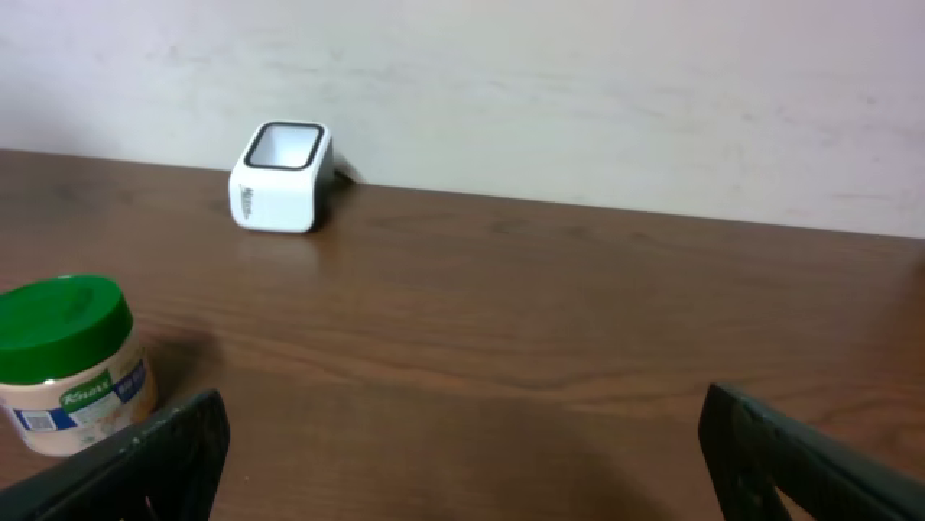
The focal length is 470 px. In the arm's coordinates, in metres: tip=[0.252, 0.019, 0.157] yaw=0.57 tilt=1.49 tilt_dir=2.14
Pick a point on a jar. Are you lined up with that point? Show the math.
Jar: at (78, 391)
Spot straight below the gripper: below the image
Offset right in the image: about -0.187 m
Offset up in the image: about 0.106 m
Image right, in the arm's axes = (cos(yaw), sin(yaw)) = (cos(0.57), sin(0.57)) = (0.842, 0.540)
Image up, in the arm's axes = (-sin(yaw), cos(yaw)) = (-0.540, 0.842)
Move = offset right * image right + offset up * image up = -0.187 * (0.842, 0.540) + 0.106 * (-0.540, 0.842) = (-0.215, -0.012) m
Goal = tip + move = (0.252, 0.019) + (-0.215, -0.012) = (0.037, 0.007) m
Distance to move = sqrt((-0.215)^2 + (-0.012)^2) = 0.215 m
Lined up (within 0.02 m)? 0.215 >= 0.02, so no
